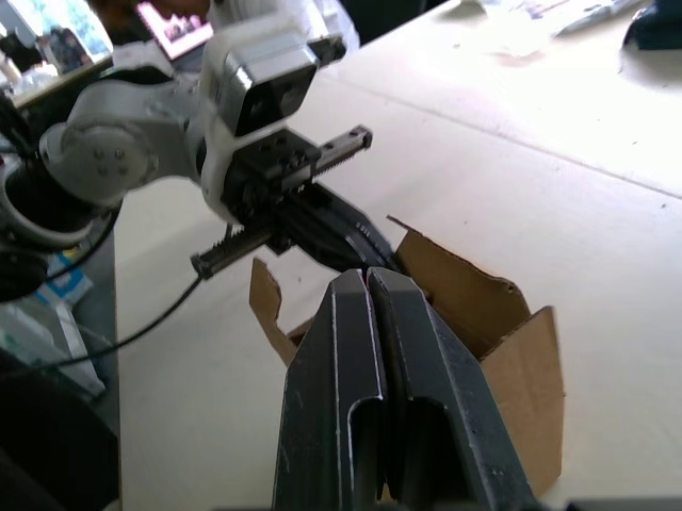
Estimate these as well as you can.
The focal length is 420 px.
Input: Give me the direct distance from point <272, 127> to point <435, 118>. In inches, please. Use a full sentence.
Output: The estimated distance from point <435, 118> to point <272, 127> is 12.6 in.
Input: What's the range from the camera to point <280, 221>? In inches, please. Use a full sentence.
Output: The distance between the lens and point <280, 221> is 8.1 in.
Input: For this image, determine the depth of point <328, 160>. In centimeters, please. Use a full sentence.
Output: The depth of point <328, 160> is 21.4 cm.
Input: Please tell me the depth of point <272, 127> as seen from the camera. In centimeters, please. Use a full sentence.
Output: Point <272, 127> is at a depth of 20.0 cm.
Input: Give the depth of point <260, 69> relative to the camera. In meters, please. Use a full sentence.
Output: Relative to the camera, point <260, 69> sits at a depth of 0.162 m.
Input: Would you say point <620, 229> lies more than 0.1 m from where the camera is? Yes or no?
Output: Yes
